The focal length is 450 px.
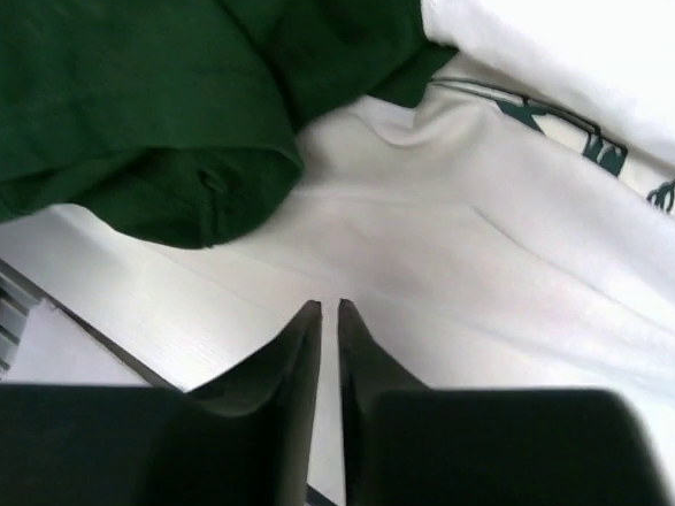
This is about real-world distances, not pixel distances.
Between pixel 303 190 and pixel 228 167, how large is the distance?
0.04 meters

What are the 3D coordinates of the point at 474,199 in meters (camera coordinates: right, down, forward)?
(0.054, -0.021, 0.175)

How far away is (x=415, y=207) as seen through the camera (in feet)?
0.60

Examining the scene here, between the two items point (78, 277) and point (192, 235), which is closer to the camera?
point (192, 235)

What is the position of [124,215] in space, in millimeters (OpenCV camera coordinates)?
(-92, -16, 196)

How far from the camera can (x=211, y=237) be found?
193mm

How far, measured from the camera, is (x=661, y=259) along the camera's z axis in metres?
0.16

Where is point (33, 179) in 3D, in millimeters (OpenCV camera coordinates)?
(-115, -28, 172)

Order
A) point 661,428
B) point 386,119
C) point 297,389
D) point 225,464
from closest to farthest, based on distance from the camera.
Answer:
point 225,464
point 297,389
point 386,119
point 661,428

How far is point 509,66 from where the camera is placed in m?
0.15

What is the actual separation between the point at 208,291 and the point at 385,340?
0.10 meters

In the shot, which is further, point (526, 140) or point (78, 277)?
point (78, 277)

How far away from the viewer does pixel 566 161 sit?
0.526ft

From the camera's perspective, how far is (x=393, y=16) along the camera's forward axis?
13.8cm

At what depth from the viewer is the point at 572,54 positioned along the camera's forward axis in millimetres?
141

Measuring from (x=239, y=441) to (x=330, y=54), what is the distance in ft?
0.43

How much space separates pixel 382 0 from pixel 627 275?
0.440 ft

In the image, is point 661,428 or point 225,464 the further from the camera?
point 661,428

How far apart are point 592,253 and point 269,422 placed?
0.520 ft

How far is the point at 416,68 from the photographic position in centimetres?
14.9

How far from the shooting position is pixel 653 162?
0.506 ft

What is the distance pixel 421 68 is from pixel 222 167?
0.08m

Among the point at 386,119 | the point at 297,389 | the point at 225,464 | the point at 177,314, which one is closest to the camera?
the point at 225,464
